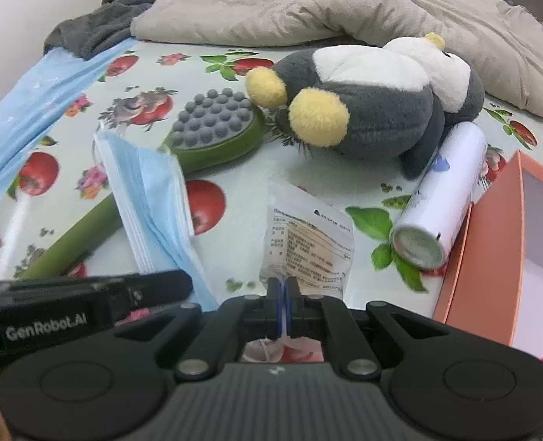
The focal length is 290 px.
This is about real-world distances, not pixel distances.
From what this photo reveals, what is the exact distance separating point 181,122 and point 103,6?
0.753 m

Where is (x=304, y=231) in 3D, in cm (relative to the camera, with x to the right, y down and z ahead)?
(2.0, 0.6, 16.9)

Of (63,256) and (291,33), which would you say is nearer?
(63,256)

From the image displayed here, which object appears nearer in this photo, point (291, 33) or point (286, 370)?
point (286, 370)

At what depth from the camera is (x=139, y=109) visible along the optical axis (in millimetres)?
368

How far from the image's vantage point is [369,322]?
0.093 metres

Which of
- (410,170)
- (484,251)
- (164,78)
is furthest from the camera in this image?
(164,78)

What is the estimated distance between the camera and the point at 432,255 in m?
0.227

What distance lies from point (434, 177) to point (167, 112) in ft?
1.121

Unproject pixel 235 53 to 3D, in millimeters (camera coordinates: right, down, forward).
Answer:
(-64, -285, 432)

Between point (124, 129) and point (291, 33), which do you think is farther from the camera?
point (291, 33)

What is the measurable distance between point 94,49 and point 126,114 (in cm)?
33.2

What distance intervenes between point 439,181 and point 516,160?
8.3 cm

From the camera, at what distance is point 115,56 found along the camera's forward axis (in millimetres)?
454

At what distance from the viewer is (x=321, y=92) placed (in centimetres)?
21.9

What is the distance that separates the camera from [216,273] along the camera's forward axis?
0.834 feet

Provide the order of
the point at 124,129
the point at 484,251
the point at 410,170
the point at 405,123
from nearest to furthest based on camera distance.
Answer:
the point at 484,251 → the point at 405,123 → the point at 410,170 → the point at 124,129

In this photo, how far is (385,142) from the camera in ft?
0.751

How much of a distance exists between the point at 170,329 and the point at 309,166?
0.259m

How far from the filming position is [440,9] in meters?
0.389

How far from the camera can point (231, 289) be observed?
247 millimetres

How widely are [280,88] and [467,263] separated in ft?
0.812

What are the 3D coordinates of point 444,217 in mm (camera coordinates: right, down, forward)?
(150, -2, 219)
